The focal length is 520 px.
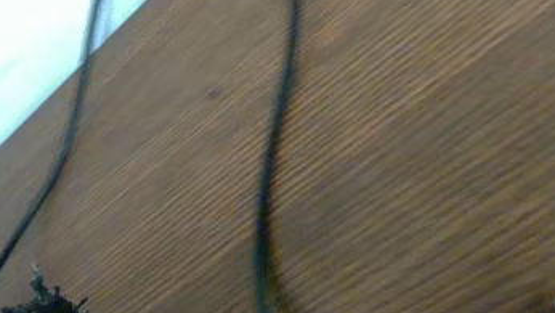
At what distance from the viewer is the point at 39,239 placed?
0.818ft

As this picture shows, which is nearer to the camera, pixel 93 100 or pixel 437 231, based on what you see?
pixel 437 231

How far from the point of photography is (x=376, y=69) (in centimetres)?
15.7

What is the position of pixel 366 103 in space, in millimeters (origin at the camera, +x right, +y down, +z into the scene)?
(27, -16, 155)

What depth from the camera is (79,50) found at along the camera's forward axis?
274 mm

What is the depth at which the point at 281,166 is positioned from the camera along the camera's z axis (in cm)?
16.8

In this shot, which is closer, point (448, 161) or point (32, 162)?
point (448, 161)

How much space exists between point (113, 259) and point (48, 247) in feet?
0.16

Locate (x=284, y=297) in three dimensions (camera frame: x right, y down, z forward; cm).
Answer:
(0.2, 4.0, 14.8)

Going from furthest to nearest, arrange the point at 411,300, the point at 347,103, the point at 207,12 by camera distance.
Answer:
the point at 207,12
the point at 347,103
the point at 411,300

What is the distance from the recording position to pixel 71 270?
0.22 meters

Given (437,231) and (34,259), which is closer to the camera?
(437,231)

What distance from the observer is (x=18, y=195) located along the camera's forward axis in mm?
278

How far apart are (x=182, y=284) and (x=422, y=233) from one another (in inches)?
3.41

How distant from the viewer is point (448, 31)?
0.475ft

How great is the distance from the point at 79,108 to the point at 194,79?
8.4 cm

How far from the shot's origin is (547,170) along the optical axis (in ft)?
0.37

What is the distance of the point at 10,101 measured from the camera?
286 millimetres

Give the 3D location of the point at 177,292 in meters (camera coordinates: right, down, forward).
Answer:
(-0.032, 0.045, 0.177)

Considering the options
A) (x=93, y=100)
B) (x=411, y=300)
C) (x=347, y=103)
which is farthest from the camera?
(x=93, y=100)

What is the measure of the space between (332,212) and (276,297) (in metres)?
0.03

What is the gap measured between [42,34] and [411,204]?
0.21 m

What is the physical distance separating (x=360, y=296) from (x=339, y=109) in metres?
0.06
